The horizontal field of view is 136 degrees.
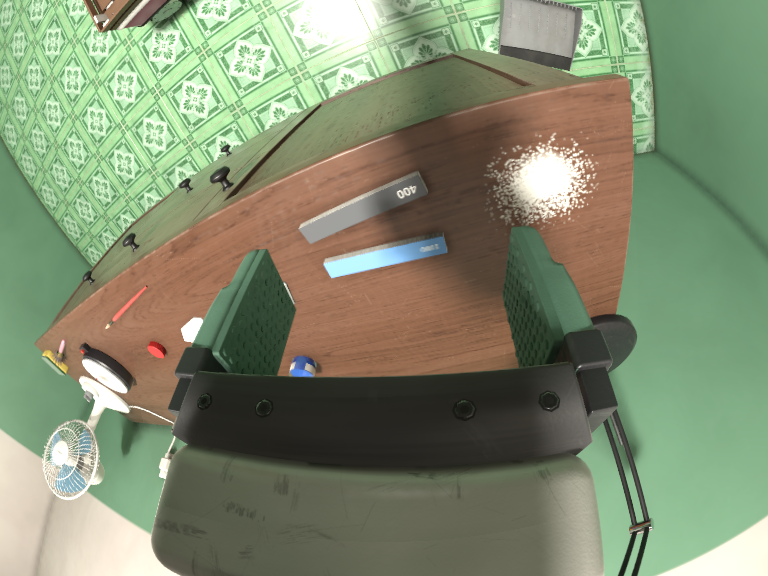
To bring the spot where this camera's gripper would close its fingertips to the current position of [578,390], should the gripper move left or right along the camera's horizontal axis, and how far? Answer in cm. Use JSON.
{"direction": "right", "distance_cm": 3.8}

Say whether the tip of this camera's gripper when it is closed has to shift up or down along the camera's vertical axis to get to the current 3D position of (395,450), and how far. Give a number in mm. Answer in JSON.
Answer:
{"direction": "down", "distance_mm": 37}

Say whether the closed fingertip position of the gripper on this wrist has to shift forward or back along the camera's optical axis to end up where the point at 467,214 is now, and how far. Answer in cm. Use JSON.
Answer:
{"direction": "forward", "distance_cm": 14.6}

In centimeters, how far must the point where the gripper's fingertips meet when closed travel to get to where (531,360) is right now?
6.5

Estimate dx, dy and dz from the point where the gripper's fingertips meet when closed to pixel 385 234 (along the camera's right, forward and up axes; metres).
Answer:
(-0.001, 0.167, 0.044)

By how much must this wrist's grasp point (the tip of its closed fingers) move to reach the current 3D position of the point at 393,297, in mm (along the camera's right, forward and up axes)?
(8, 224, -17)

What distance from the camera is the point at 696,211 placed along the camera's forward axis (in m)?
0.600

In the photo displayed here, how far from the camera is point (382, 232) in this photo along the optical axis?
0.297 metres

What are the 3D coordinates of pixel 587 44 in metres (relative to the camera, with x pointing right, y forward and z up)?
(0.630, 0.657, 0.754)

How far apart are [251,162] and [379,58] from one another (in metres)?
0.583

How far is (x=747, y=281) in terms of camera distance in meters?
0.407

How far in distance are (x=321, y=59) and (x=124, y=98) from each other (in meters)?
0.810

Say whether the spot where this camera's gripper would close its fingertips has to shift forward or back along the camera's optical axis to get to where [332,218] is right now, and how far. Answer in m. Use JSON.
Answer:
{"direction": "forward", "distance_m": 0.147}

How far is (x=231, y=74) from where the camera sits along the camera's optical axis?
31.61 inches

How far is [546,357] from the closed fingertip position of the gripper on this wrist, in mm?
71

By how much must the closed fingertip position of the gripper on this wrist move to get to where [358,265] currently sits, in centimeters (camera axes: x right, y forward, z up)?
(-2.7, 18.3, 1.6)

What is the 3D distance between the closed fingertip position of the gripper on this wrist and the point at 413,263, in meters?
0.192

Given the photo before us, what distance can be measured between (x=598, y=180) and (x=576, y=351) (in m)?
0.251

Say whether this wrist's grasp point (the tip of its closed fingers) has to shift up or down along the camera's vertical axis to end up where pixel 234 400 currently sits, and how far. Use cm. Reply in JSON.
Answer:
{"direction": "down", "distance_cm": 3.3}

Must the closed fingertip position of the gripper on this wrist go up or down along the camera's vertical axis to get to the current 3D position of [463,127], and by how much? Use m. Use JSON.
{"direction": "up", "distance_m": 0.117}
